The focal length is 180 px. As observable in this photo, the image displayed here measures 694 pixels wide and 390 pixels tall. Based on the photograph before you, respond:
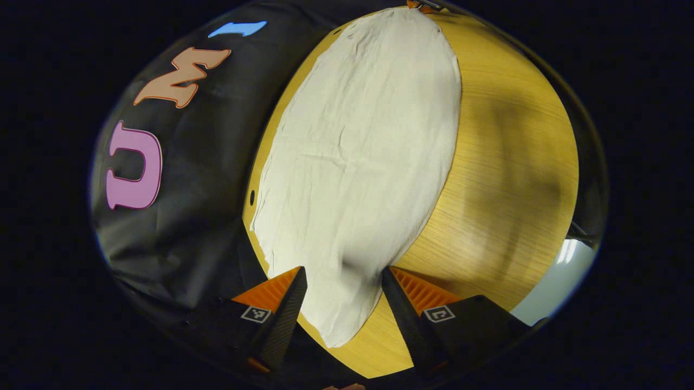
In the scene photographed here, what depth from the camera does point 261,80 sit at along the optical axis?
16.87 inches

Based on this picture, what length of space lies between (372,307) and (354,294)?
0.025 m

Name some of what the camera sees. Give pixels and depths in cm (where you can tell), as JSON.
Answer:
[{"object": "counter", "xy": [503, 179]}, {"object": "cloth", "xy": [376, 94]}, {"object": "black booth wall", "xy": [206, 179], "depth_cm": 43.0}, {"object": "trousers", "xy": [358, 162]}]

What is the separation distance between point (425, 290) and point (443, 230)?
5.0cm

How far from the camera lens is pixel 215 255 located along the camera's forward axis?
18.57 inches

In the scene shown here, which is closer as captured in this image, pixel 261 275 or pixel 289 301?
pixel 289 301

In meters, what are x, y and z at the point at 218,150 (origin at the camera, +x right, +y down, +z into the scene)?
(-0.422, -0.179, 0.434)

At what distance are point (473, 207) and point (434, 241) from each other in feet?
0.132

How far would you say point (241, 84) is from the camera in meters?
0.385

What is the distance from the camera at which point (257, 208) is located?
0.419 m

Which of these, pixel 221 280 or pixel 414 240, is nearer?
pixel 414 240

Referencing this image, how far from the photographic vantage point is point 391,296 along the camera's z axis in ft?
0.352

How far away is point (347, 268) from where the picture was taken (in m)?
0.161

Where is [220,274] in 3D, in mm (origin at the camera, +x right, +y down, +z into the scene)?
(-479, 324, 467)

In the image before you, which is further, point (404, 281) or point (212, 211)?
point (212, 211)

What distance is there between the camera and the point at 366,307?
0.142m

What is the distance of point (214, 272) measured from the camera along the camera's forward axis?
0.452 meters

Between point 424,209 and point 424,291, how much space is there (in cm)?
6.7
